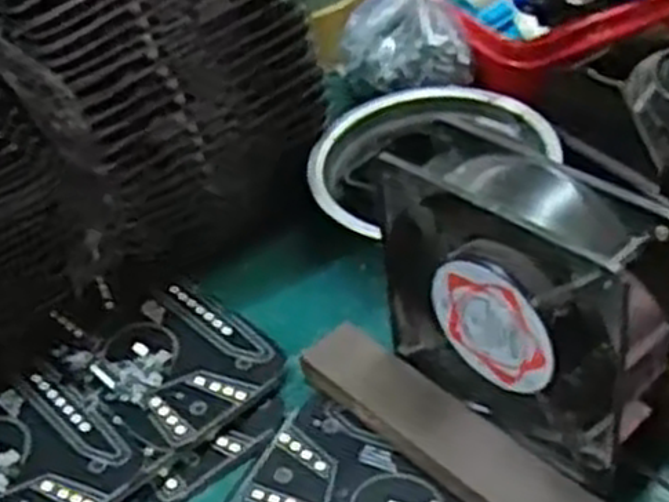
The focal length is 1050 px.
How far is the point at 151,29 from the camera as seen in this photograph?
48.7 centimetres

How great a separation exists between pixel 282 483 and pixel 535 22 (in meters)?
0.32

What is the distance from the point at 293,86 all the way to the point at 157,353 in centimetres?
15.3

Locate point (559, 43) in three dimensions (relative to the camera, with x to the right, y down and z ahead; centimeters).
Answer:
(12.7, -11.8, 58.6)

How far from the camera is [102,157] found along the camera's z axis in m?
0.51

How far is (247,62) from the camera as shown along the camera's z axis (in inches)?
20.65

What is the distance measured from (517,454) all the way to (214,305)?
178 mm

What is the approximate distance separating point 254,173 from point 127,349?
0.370 ft

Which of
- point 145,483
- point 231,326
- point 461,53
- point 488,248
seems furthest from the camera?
point 461,53

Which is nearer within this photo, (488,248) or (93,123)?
(488,248)

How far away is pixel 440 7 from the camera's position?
0.60 meters

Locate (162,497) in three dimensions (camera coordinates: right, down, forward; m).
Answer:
(-0.073, 0.104, 0.450)

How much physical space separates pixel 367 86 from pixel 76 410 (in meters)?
0.25

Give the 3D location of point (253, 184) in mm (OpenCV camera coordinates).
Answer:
(-43, -35, 555)

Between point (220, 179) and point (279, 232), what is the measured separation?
0.05m

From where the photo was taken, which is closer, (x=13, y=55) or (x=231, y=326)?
(x=13, y=55)

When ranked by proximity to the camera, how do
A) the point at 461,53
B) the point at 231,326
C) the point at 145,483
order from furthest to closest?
the point at 461,53 → the point at 231,326 → the point at 145,483

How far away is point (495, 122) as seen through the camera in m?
0.57

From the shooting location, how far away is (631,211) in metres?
0.38

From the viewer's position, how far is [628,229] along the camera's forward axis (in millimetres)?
381

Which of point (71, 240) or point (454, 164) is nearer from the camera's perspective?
point (454, 164)

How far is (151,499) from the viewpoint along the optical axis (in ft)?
1.47

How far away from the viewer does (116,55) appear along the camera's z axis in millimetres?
484
